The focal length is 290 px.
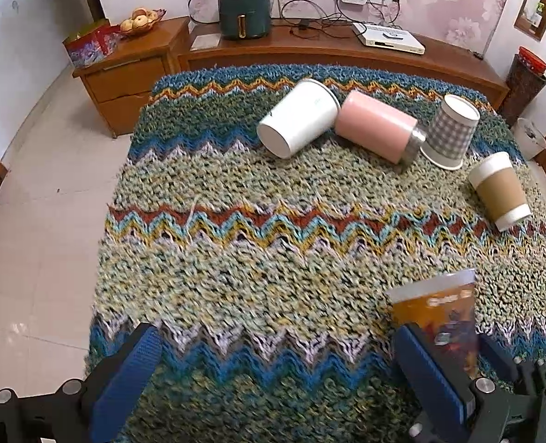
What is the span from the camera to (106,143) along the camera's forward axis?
130.2cm

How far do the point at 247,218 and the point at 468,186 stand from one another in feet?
0.959

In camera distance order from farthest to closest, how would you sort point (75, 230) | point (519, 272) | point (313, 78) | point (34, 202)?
point (34, 202) > point (75, 230) > point (313, 78) > point (519, 272)

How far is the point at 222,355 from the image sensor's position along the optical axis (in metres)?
0.230

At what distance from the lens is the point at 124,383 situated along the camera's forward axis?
0.248ft

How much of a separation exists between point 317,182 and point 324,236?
6.8cm

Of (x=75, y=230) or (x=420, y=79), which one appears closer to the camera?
(x=420, y=79)

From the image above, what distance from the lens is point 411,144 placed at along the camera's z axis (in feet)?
0.938

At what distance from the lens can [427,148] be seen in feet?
1.087

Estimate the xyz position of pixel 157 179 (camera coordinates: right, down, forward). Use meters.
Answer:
(-0.140, -0.053, 0.326)

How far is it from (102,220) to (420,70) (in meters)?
1.592

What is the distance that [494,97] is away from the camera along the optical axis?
112.9cm

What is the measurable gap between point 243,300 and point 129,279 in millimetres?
124

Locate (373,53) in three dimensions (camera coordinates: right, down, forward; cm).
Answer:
(43.4, -75.3, 104.7)

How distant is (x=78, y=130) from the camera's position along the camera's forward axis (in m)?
1.390

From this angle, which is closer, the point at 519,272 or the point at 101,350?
the point at 101,350

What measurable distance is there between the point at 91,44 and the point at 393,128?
3.956 feet

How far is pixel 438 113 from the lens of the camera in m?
0.298

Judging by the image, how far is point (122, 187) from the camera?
1.062 feet

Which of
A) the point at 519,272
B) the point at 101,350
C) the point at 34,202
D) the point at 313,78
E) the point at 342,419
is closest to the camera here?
the point at 342,419

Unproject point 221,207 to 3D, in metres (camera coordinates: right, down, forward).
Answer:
(-0.056, -0.016, 0.304)

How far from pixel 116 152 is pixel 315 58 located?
1.043 metres

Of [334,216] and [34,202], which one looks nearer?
[334,216]
